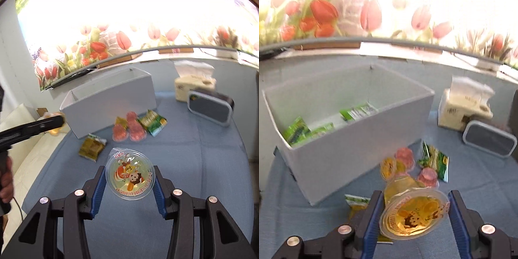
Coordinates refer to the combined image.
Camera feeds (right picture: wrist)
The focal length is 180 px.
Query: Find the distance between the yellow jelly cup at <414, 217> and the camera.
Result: Close to 0.103 m.
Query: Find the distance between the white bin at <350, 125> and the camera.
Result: Close to 0.227 m.
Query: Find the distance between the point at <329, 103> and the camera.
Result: Close to 0.420 m.
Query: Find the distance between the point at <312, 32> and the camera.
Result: Close to 0.409 m.
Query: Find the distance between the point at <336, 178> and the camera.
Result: Close to 0.260 m.
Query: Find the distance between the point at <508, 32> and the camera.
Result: Close to 0.504 m.
